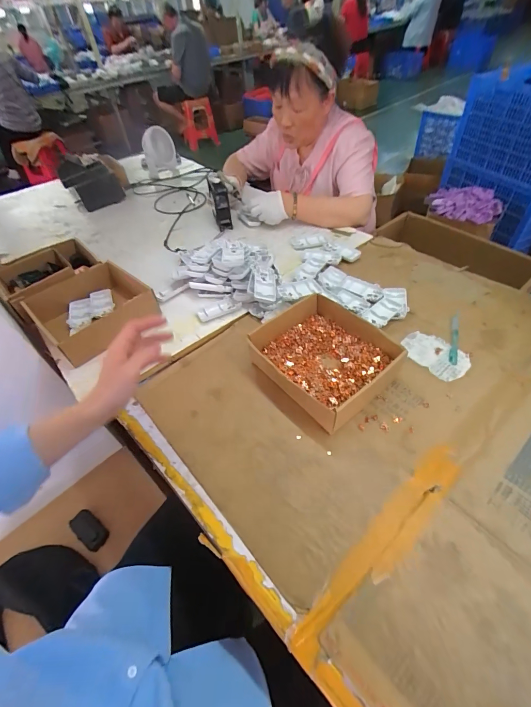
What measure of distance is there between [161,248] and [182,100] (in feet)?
6.519

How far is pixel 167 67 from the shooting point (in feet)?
6.776

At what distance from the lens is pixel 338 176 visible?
94.2 centimetres

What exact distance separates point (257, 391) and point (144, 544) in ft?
1.065

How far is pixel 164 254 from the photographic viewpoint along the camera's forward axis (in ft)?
2.700

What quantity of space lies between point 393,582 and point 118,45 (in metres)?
2.986

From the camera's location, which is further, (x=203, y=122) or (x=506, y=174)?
(x=203, y=122)

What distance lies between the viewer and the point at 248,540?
0.418 m

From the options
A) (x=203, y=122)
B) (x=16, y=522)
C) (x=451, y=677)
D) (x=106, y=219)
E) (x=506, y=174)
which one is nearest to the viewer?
(x=451, y=677)

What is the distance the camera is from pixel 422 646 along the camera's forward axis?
336mm

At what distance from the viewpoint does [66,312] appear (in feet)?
2.238

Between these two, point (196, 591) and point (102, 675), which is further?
point (196, 591)

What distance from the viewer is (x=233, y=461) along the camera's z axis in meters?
0.485

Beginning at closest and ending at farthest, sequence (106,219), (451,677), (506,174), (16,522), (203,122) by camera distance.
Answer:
(451,677), (16,522), (106,219), (506,174), (203,122)

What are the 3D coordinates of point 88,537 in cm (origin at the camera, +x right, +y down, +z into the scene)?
(-42.6, 44.4, 77.4)

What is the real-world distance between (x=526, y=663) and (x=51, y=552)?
895mm

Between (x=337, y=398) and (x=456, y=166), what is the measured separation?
1.835 m

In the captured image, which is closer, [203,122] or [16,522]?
[16,522]

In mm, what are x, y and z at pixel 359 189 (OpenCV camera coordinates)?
(257, -449, 878)

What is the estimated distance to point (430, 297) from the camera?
69.9 centimetres

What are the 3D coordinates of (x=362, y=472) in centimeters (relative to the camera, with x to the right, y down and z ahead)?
(13.6, 16.7, 45.2)

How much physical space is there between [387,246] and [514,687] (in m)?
0.790

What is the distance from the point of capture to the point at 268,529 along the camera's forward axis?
421mm
